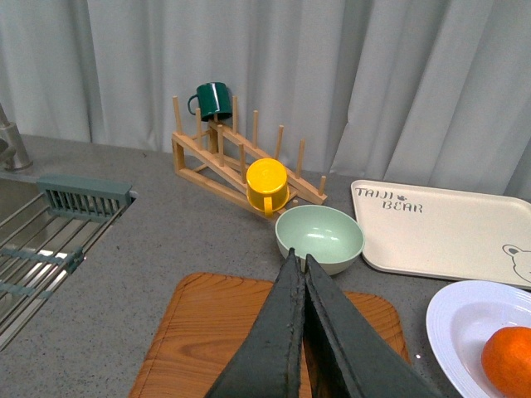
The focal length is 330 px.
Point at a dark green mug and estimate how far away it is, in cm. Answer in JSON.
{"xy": [212, 95], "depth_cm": 68.8}
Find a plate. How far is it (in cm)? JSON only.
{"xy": [467, 310], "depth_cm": 43.9}
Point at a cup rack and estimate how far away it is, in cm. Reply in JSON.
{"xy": [220, 132], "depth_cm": 59.8}
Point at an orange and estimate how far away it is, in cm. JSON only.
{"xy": [506, 356], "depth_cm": 34.7}
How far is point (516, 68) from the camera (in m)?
0.60
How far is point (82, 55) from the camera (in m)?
0.74
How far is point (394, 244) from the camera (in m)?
0.58
